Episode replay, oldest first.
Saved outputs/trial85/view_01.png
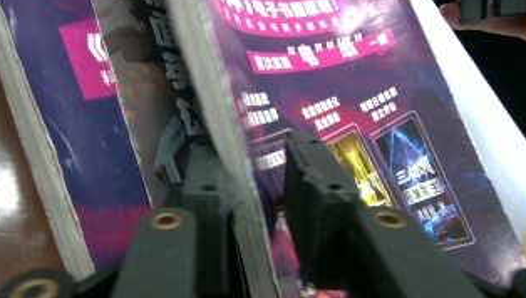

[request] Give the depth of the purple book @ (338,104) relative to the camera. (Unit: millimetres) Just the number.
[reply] 171
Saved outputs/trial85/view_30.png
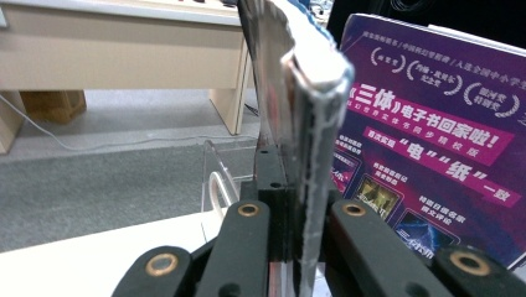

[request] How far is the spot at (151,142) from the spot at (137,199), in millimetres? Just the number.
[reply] 460
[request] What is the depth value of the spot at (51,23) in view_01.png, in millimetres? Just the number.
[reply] 95
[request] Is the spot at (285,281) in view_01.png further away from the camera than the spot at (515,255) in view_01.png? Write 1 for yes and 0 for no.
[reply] 0
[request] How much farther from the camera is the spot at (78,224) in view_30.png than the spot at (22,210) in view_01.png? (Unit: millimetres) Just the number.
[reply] 953
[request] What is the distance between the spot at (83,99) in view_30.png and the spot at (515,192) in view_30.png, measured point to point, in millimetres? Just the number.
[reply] 2034
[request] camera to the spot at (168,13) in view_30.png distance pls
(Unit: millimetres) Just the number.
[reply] 1172
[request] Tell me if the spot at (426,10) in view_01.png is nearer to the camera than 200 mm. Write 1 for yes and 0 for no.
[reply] 0
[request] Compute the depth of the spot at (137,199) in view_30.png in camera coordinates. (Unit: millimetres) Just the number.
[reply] 1196
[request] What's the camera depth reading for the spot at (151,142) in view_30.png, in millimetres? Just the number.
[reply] 1564
